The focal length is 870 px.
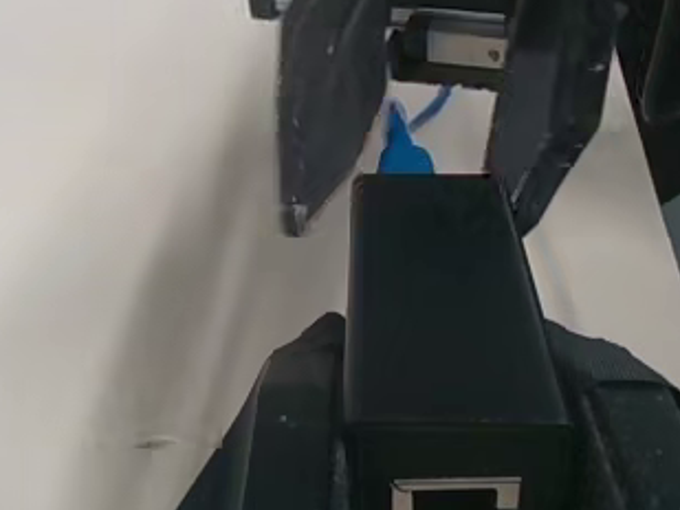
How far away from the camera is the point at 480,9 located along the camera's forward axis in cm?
17.4

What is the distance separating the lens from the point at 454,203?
103 millimetres

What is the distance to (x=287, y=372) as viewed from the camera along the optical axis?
8.2 cm

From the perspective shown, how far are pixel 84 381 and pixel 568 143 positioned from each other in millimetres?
159

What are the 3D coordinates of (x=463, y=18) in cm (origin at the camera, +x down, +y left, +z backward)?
(-4.7, -2.5, -17.5)

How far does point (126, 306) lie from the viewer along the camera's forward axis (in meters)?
0.264

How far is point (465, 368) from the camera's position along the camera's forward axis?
0.246 ft

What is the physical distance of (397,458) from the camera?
71mm

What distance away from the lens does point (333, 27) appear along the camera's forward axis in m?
0.147

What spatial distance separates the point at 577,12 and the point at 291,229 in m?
0.064

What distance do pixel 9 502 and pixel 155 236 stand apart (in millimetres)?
107

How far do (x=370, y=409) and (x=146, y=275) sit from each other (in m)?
0.214

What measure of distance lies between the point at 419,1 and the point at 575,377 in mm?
117

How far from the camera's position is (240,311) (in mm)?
273

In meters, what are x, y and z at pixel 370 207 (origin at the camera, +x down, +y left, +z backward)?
(-0.005, -0.004, -0.102)

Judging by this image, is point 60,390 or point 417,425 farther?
point 60,390

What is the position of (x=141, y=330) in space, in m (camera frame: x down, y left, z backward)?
(0.023, 0.058, -0.258)

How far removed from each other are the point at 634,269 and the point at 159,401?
20.6 centimetres

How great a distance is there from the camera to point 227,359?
0.847 ft
